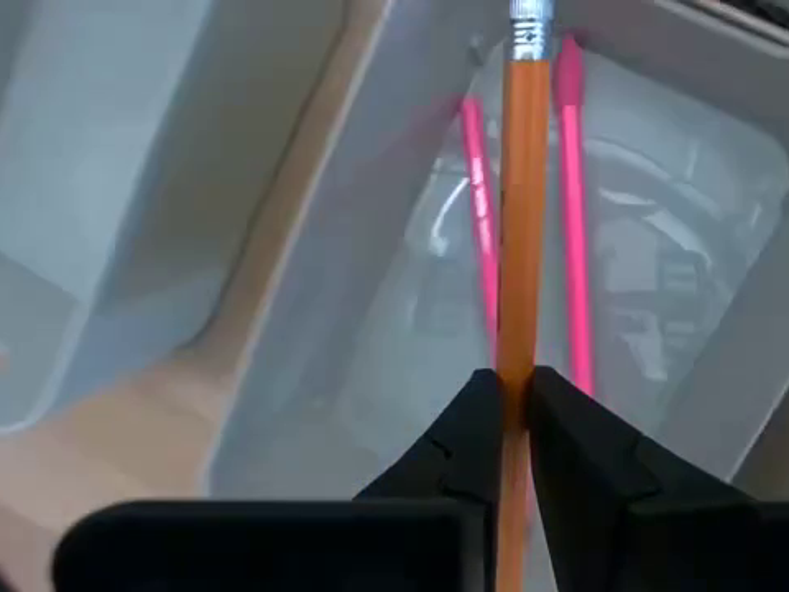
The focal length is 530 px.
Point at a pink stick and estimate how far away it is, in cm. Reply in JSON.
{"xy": [477, 157], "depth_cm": 19.9}
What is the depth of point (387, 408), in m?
0.22
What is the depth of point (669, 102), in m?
0.19
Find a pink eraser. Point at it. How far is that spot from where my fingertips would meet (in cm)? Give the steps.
Where the fingertips would meet: at (510, 389), depth ~ 10.9 cm
Pink eraser: at (567, 63), depth ~ 18.6 cm
Ahead = object depth - fingertip depth = 18.6 - 10.9 = 7.7 cm
Right of the fingertips ~ 2.8 cm
Down from the fingertips ~ -10.1 cm
Straight-line distance = sqrt(ahead**2 + right**2 + down**2) = sqrt(7.7**2 + 2.8**2 + (-10.1)**2) = 13.0 cm
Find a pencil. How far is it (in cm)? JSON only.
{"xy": [528, 89], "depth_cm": 7.6}
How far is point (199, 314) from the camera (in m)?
0.22
